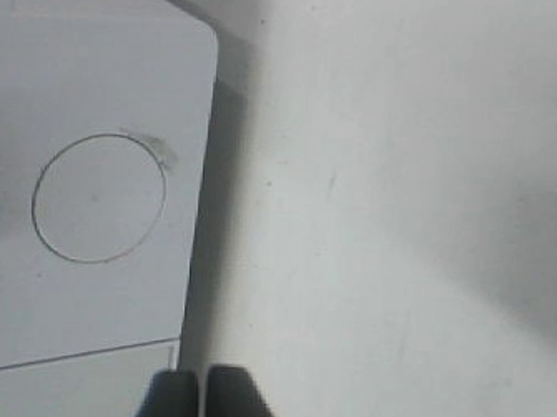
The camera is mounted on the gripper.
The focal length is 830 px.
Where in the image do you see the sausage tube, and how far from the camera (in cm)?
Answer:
Not found
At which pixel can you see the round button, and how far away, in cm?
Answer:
(97, 198), 20.4 centimeters
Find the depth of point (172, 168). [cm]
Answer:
21.3 centimeters
